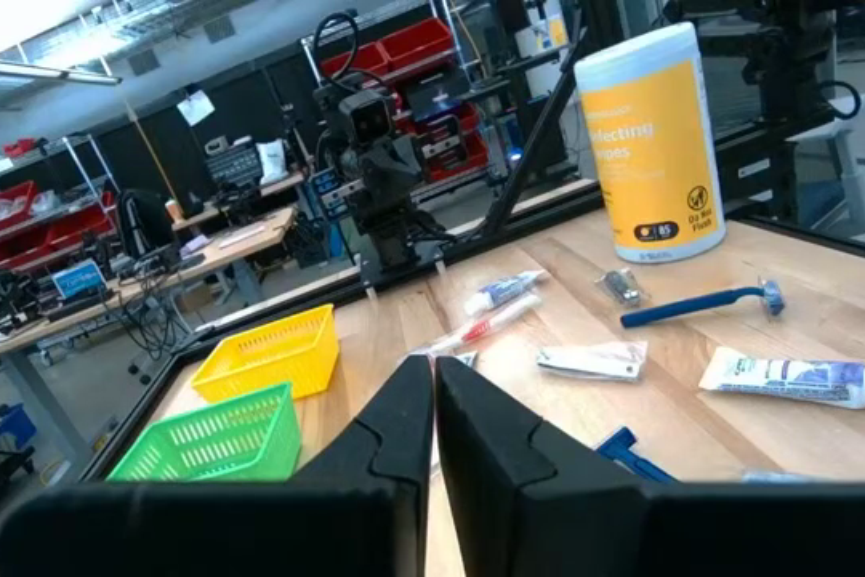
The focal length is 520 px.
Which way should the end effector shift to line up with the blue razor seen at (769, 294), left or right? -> right
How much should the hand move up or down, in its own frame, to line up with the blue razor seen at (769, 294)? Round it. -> 3 in down
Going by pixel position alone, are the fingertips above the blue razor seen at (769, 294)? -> no
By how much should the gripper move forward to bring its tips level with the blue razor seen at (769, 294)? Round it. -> ~10 in
